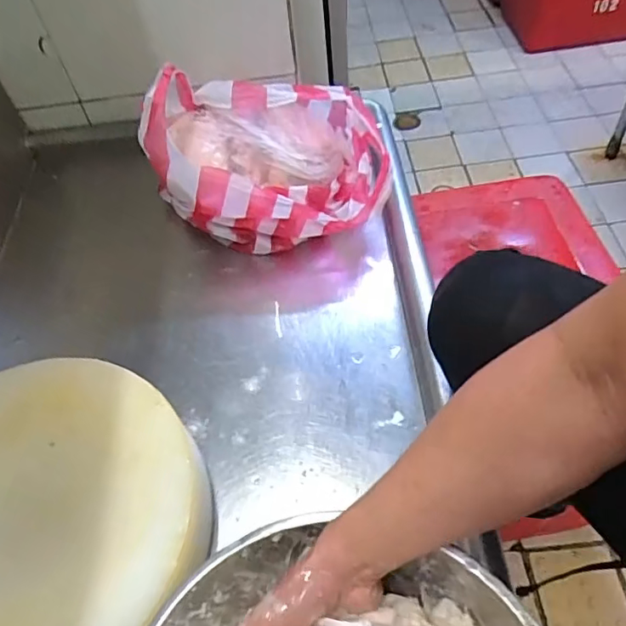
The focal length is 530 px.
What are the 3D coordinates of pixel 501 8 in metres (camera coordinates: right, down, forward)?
(0.829, -1.338, 2.347)

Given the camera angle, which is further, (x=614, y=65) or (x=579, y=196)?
(x=614, y=65)

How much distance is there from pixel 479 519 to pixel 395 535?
0.066 meters

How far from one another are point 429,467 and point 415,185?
1635 mm

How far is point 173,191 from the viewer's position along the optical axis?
73.5cm

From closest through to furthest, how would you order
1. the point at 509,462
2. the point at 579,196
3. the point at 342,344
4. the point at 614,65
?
the point at 509,462
the point at 342,344
the point at 579,196
the point at 614,65

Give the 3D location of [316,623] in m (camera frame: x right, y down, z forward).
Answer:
(0.003, 0.243, 0.416)

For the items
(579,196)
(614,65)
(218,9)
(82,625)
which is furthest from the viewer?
(614,65)

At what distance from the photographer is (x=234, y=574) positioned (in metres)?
0.477

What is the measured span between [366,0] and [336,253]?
6.849 ft

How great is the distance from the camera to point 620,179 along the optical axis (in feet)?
6.163

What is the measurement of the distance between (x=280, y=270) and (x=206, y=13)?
41.8cm

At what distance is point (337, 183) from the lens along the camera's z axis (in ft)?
2.580

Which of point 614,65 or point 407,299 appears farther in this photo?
point 614,65

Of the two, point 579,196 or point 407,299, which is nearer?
point 407,299

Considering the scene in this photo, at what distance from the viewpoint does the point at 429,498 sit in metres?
0.386

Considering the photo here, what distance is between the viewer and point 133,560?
0.509 metres

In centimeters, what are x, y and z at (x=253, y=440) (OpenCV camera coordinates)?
(-7.2, 15.3, 64.4)

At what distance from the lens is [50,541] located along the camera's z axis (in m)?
0.530

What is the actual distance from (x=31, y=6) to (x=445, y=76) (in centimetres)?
176.9

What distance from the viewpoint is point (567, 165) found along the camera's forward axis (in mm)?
1981

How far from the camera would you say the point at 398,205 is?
0.778 metres

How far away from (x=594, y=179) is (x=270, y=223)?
1576 millimetres
